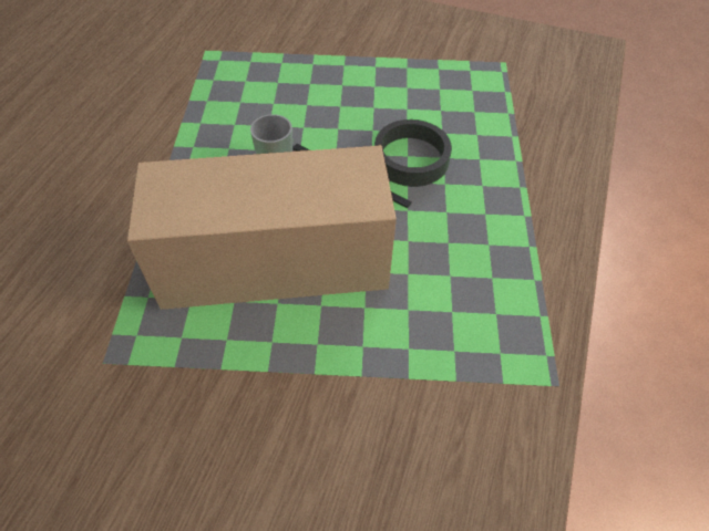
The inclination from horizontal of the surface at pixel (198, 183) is 0°.
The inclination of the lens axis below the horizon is 54°.
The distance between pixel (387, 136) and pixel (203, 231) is 30.7 cm.
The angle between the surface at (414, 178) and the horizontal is 89°.
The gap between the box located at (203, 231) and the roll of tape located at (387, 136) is 6.2 cm.
